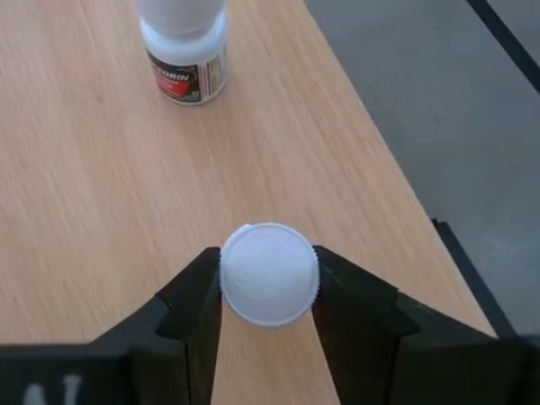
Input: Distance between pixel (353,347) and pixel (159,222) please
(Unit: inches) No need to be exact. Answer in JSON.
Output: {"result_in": 4}
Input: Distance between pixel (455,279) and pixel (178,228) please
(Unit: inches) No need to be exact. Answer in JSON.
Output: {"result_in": 5}
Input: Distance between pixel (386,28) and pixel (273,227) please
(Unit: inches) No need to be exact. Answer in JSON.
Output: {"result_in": 53}
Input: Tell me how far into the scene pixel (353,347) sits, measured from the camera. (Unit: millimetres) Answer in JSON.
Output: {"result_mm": 77}
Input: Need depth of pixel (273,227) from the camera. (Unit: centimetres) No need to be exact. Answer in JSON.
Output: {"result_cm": 10}
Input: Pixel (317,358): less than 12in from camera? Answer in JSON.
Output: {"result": true}
